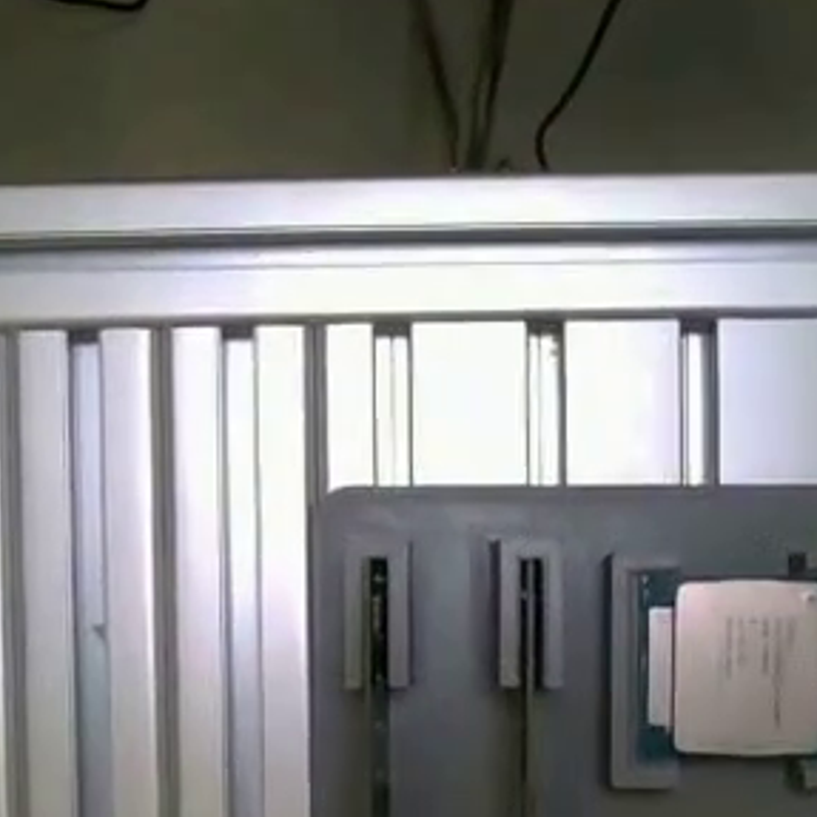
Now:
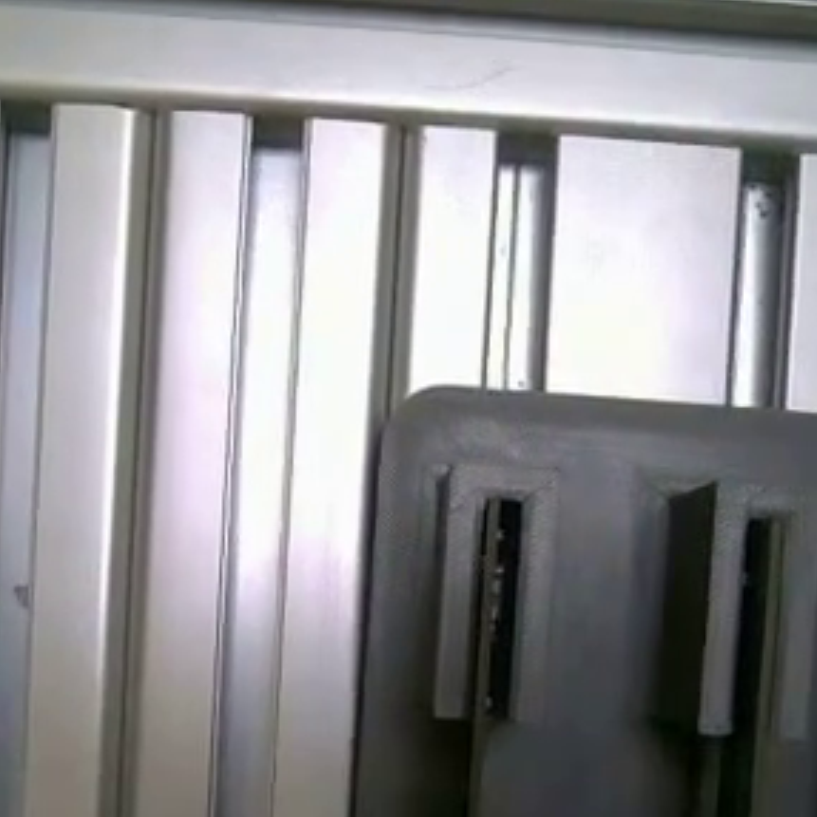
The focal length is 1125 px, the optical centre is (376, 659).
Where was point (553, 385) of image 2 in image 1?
[418, 478]
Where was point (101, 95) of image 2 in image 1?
[127, 322]
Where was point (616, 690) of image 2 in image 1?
[465, 664]
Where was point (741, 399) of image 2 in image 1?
[538, 477]
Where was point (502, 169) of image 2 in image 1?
[377, 346]
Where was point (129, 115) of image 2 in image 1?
[145, 333]
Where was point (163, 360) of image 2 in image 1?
[177, 481]
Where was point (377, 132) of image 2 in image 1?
[298, 331]
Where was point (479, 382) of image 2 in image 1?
[371, 481]
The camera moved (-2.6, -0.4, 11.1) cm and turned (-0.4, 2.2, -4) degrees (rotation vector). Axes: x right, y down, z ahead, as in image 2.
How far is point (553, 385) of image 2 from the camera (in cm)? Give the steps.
In image 1: (418, 478)
Lens distortion: small
With the camera's turn undone = (418, 478) rotated by (0.4, -2.2, 4) degrees = (388, 472)
Parallax in x = 388 - 553 = -165 px
Pixels from centre = 388 - 376 = 12 px
Depth = (focal length * move right - pixels from centre * move ahead) / parallax = (1125 * (-2.6) - 12 * 11.1) / (-165) = (-2925 - 133.2) / (-165) = -3058.2 / (-165) = 18.5 cm
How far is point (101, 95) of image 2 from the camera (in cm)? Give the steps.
In image 1: (127, 322)
Lens distortion: small
With the camera's turn undone = (127, 322) rotated by (0.4, -2.2, 4) degrees = (105, 292)
Parallax in y = 292 - 95 = 197 px
Pixels from centre = 292 - 659 = -367 px
Depth = (focal length * move down - pixels from centre * move ahead) / parallax = (1125 * (-0.4) - (-367) * 11.1) / 197 = (-450 - (-4073.7)) / 197 = 3623.7 / 197 = 18.4 cm
